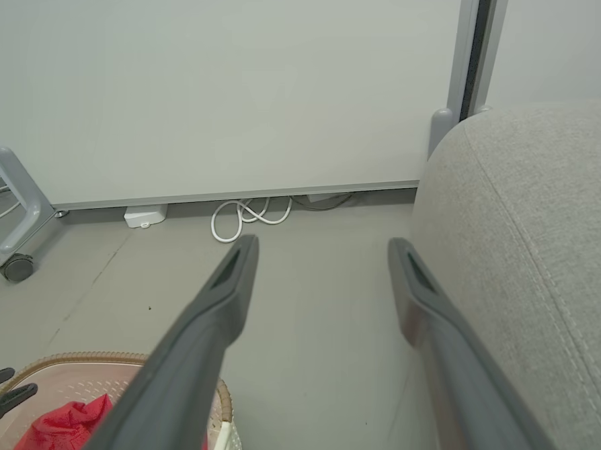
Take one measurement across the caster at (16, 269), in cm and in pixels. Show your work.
True span ≈ 6.8 cm
Opposite edges: (6, 279), (30, 256)
Span in the image = √((30 − 6)² + (279 − 256)²) = 33 px
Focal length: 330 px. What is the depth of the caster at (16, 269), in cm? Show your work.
Distance = focal length × true span / span in the image = 330 × 6.8 / 33 = 68.0 cm
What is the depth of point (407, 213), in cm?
78.0
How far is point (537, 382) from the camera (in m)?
0.17
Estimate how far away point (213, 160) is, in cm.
71.7
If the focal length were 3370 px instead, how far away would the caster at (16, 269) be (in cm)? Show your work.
Distance = focal length × true span / span in the image = 3370 × 6.8 / 33 = 694.4 cm
